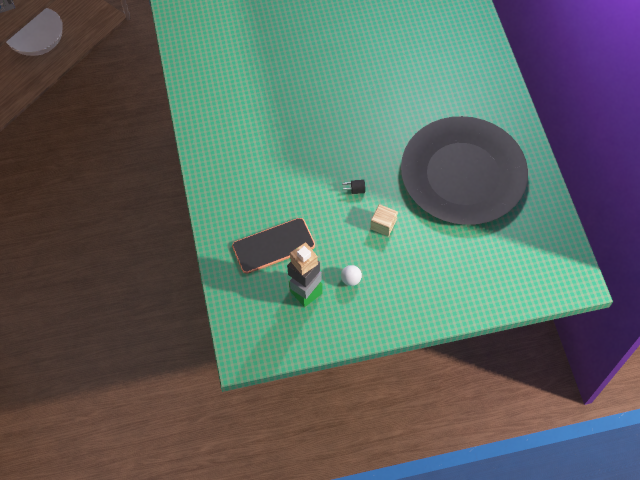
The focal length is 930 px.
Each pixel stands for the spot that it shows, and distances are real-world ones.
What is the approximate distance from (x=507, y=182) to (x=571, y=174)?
14.46 inches

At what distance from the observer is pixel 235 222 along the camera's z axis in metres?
1.876

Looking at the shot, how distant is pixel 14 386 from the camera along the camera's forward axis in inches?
97.74

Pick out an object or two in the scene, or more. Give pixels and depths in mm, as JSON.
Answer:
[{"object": "block", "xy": [383, 220], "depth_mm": 1828}]

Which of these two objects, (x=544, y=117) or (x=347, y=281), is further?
(x=544, y=117)

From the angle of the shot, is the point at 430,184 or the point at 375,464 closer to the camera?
the point at 430,184

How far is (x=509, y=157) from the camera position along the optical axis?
192.2cm

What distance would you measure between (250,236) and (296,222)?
0.096 metres

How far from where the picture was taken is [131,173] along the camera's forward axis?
109.41 inches

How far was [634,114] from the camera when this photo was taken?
180.8 cm

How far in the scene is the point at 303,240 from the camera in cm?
184.6

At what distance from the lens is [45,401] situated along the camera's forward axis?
8.080 ft

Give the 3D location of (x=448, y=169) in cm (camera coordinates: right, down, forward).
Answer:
(26.5, -14.5, 192.1)

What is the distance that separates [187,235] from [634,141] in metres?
1.324

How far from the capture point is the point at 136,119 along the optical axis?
2867mm

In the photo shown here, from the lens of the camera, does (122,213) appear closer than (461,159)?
No

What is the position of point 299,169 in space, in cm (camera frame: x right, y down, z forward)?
(-4.2, -14.6, 193.0)

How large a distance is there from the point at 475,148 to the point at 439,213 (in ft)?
0.602
